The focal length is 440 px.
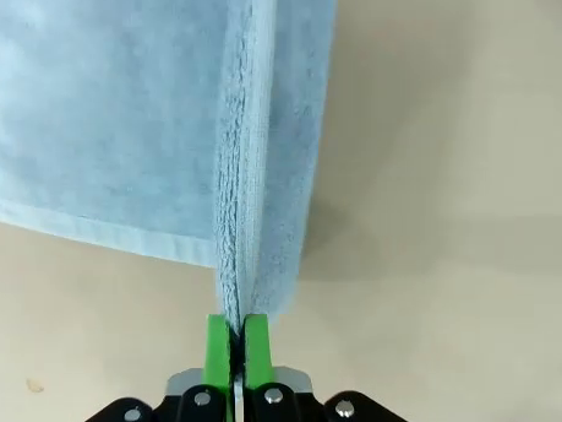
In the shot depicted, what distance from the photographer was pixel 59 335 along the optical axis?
11.86 inches

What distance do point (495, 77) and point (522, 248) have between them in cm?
9.7

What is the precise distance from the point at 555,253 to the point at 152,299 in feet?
0.835

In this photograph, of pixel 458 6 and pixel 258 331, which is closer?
pixel 258 331

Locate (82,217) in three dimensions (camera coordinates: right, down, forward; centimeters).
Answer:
(-12.6, 0.4, 26.5)

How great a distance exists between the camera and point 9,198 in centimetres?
27.0

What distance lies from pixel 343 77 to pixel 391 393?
0.199 m

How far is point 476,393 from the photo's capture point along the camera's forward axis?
26.5 cm

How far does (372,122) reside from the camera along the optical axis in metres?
0.224

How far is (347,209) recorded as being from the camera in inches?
9.48

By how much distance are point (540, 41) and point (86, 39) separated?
253 mm

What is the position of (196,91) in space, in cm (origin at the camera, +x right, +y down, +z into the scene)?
(-4.5, -6.5, 23.0)

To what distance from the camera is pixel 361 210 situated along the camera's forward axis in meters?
0.240

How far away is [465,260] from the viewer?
9.43 inches

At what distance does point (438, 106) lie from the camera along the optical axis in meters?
0.217

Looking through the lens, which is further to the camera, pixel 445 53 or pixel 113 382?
pixel 113 382

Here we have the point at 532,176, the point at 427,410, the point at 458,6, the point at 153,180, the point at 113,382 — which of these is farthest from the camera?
the point at 113,382

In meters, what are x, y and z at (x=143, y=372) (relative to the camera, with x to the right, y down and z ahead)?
(-0.098, 0.117, 0.298)

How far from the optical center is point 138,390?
1.001 ft

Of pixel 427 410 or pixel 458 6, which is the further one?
pixel 427 410

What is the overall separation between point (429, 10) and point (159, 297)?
0.232m

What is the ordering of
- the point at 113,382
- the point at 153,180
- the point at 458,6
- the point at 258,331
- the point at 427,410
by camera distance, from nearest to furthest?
the point at 258,331, the point at 458,6, the point at 153,180, the point at 427,410, the point at 113,382

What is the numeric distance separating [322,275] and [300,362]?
6.5 cm
